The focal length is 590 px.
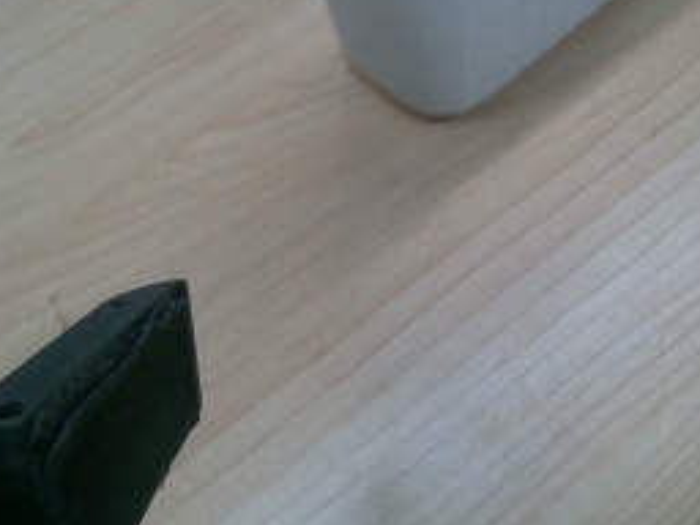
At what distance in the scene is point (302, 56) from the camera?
0.24 metres

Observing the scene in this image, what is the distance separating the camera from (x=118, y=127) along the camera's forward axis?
0.812ft

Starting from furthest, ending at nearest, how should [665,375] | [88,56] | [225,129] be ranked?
[88,56] → [225,129] → [665,375]

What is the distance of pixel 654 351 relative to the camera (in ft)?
0.53

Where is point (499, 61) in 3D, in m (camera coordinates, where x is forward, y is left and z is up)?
(0.198, -0.051, 0.069)

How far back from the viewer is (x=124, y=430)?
0.242 ft

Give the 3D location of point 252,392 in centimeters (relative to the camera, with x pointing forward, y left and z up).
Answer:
(18.2, 2.9, -3.9)

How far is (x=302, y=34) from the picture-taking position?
0.25 metres

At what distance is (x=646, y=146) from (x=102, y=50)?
231mm

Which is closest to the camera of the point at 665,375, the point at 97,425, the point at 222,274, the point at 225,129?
the point at 97,425

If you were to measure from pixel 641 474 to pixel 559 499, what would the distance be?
2.2cm

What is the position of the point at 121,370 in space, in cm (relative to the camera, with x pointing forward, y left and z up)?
(7.3, 2.7, -1.3)

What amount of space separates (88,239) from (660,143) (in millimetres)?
204

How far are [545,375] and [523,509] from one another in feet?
0.12

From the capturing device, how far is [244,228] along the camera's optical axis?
8.31 inches

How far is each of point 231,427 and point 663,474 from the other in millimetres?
121

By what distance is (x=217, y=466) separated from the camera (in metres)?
0.17

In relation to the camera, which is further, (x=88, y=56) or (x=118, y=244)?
(x=88, y=56)

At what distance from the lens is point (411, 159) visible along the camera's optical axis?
210mm

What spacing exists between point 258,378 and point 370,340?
0.119ft

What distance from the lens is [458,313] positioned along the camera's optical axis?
179 millimetres

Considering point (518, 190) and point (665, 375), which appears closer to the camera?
point (665, 375)

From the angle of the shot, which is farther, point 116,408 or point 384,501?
point 384,501
